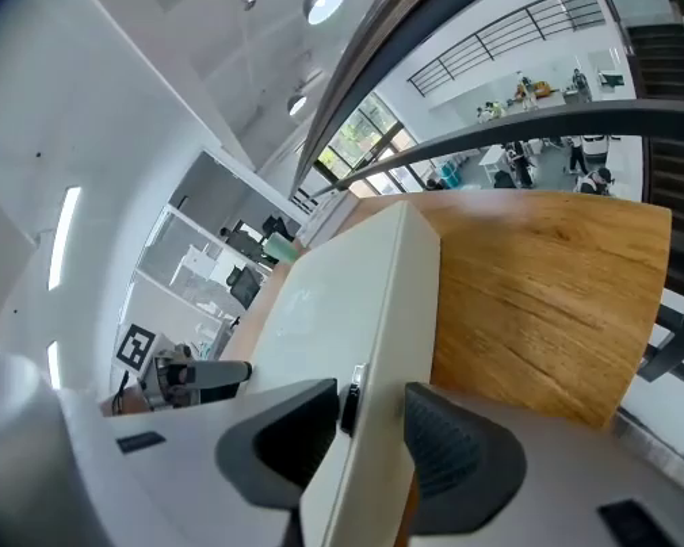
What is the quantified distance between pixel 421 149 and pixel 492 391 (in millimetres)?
440

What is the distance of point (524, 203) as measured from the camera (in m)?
0.13

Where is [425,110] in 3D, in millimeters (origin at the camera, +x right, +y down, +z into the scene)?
(2518, -5332, 5233)

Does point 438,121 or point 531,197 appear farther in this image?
point 438,121

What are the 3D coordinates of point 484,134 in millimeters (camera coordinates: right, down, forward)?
(204, -213, 227)

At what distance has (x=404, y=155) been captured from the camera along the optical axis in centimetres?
43.5

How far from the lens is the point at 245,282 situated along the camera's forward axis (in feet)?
8.95

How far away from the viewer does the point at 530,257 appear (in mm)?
107

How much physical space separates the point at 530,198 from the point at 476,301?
0.354 ft

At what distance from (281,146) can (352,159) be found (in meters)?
2.17

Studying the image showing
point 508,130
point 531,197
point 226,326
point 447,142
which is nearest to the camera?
point 531,197

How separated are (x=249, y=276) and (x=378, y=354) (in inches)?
113.83

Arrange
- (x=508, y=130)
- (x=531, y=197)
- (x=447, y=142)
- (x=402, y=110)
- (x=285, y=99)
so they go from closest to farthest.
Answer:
1. (x=531, y=197)
2. (x=508, y=130)
3. (x=447, y=142)
4. (x=285, y=99)
5. (x=402, y=110)

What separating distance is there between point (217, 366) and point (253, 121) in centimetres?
598.7

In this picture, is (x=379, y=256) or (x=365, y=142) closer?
(x=379, y=256)

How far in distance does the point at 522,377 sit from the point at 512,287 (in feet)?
0.20

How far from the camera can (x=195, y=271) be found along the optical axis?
2702 millimetres

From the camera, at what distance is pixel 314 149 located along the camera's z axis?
2.505 feet

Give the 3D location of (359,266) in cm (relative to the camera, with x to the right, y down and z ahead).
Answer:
(1.5, -0.7, 17.9)

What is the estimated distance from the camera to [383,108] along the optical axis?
17.683ft

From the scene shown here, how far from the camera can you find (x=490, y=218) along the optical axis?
0.502 ft

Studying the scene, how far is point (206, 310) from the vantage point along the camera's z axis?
9.424ft

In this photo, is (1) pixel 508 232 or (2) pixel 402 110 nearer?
(1) pixel 508 232
